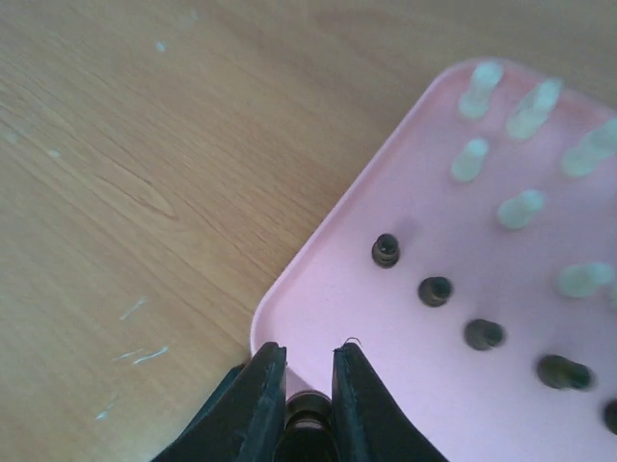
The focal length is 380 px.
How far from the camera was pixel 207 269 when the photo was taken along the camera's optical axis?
0.221 m

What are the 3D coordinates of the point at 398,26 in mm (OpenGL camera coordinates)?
(59, 134, -246)

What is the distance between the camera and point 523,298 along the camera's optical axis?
0.625 ft

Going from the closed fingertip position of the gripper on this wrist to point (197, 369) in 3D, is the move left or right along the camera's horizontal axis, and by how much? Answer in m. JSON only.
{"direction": "left", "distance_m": 0.063}

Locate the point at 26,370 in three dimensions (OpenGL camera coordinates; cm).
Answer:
(-16.7, -8.3, -22.1)

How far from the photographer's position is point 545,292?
19.0cm

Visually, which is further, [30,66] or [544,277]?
[30,66]

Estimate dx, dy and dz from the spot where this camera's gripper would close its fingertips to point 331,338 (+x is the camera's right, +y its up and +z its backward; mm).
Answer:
(11, -23, -104)

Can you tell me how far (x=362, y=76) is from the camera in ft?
0.787

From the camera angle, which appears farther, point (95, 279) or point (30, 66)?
point (30, 66)

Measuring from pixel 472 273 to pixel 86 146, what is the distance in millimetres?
259

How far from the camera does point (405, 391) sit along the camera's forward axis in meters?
0.187

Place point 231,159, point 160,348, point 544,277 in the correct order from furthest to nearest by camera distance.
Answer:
point 231,159 > point 160,348 > point 544,277

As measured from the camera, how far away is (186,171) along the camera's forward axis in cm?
24.0

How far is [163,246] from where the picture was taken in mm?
229

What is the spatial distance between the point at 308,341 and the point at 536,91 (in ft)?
0.554

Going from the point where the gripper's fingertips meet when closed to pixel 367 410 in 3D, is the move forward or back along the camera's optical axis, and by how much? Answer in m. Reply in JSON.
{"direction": "back", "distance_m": 0.035}

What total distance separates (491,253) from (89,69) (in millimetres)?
298

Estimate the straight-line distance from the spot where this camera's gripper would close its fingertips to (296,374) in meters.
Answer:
0.109

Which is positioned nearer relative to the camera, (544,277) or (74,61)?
(544,277)

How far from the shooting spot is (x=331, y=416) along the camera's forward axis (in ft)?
0.297

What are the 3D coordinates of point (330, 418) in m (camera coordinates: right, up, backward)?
(0.005, -0.045, -0.089)

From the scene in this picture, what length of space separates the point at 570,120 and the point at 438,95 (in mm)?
73

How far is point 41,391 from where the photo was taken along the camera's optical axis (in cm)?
21.6

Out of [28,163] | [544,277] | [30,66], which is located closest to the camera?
[544,277]

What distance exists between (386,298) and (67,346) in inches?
7.39
